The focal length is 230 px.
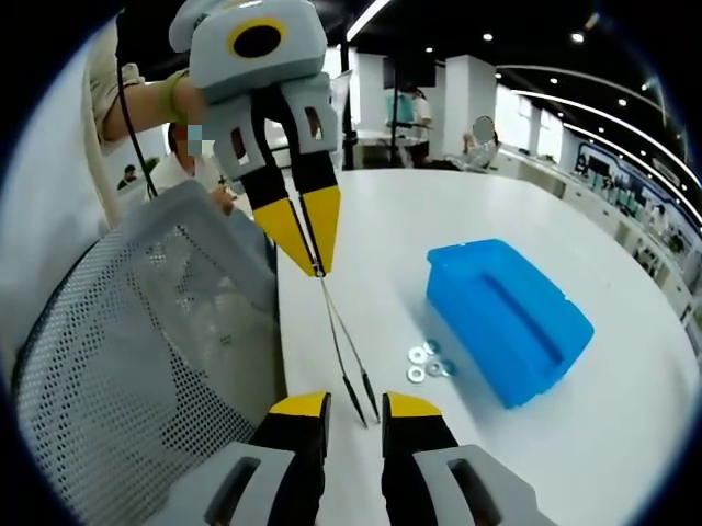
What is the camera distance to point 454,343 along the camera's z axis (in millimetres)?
200

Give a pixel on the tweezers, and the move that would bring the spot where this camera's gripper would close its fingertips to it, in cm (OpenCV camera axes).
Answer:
(366, 388), offset (0.6, 2.2, 4.3)

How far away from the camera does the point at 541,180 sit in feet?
7.423

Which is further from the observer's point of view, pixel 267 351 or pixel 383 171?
pixel 383 171

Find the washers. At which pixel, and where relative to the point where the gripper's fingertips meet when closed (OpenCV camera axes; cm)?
[433, 368], offset (6.4, 1.3, 5.6)

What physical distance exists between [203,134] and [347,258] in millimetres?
233

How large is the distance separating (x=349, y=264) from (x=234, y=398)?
0.673ft

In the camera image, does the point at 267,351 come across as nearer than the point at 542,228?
Yes

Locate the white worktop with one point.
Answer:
(548, 439)

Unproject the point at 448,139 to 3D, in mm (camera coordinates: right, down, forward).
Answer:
(1672, -2527, 3320)

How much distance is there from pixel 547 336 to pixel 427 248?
209mm

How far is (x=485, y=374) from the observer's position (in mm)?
168

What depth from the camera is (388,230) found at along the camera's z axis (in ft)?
1.197

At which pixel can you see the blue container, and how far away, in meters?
(505, 312), 0.221 meters

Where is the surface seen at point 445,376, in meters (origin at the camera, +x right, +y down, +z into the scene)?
(0.078, 0.081, 0.175)

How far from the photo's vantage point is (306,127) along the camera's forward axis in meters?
0.106

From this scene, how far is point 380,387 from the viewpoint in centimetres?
17.0

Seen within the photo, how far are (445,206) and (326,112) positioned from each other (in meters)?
0.419

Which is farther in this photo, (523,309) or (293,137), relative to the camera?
(523,309)

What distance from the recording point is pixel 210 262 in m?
0.196

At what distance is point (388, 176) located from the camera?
0.634 metres
